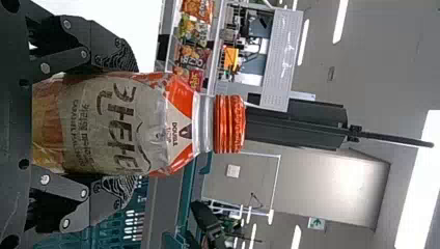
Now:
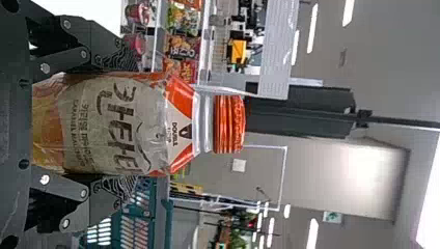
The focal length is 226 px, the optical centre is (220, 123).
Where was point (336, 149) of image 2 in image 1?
[326, 160]
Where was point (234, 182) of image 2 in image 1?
[227, 187]
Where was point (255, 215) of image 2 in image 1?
[238, 221]
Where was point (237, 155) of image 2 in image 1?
[232, 161]
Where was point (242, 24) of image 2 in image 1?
[235, 32]
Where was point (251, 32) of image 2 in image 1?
[243, 40]
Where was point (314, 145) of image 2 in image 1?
[305, 155]
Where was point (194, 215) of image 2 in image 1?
hidden
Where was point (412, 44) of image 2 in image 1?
[395, 66]
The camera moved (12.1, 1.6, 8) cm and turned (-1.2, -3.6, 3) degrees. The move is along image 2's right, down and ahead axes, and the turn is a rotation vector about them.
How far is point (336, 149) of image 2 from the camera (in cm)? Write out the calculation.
Match in image 1: (326, 160)
Lens distortion: small
With the camera's turn undone = (326, 160) rotated by (1.2, 3.6, -3) degrees = (345, 150)
Disparity in x = 345 - 336 = 9 px, too small to triangulate
Estimated depth: about 214.7 cm
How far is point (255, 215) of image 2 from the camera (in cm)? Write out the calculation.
Match in image 1: (238, 221)
Lens distortion: small
With the camera's turn undone = (238, 221) rotated by (1.2, 3.6, -3) degrees = (257, 215)
Disparity in x = 257 - 255 = 2 px, too small to triangulate
Estimated depth: about 850.3 cm
